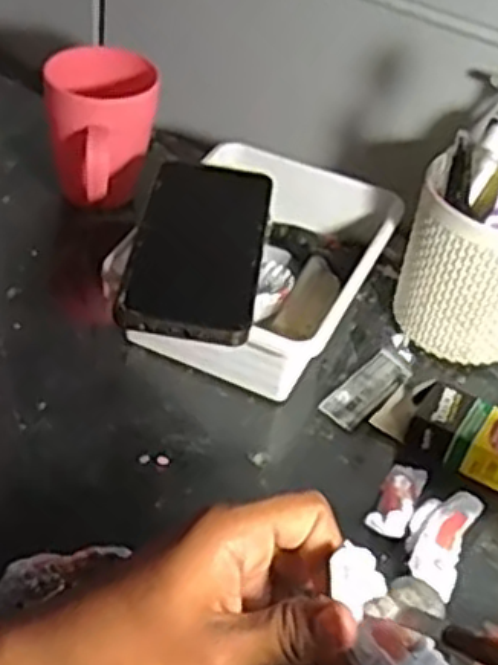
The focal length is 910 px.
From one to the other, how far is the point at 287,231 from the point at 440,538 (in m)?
0.269

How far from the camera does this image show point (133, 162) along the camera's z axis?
2.158ft

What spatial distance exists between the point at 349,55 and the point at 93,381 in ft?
0.990

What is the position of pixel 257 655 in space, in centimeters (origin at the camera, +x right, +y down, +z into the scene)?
(0.3, 12.2, 34.1)

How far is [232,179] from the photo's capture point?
2.025 feet

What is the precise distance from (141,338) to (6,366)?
8.6 cm

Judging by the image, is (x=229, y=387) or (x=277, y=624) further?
(x=229, y=387)

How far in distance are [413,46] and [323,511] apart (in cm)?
37.9

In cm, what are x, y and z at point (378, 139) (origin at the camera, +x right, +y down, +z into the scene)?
(9.3, -14.0, 68.7)

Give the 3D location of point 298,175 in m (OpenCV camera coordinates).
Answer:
(0.034, -0.111, 0.659)

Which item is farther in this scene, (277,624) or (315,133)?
(315,133)

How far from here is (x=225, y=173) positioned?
621mm

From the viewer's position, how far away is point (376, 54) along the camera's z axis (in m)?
0.654

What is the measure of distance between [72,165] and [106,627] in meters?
0.371

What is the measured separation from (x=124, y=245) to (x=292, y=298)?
11.9 cm

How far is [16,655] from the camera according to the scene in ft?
1.092

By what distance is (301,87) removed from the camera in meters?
0.705

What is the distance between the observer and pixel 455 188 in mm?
544

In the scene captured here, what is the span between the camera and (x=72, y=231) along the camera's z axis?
66.8cm

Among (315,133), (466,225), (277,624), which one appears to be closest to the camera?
(277,624)

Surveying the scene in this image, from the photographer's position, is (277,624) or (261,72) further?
(261,72)

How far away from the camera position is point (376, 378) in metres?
0.576

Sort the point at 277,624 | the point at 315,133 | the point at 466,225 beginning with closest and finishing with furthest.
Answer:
the point at 277,624 < the point at 466,225 < the point at 315,133
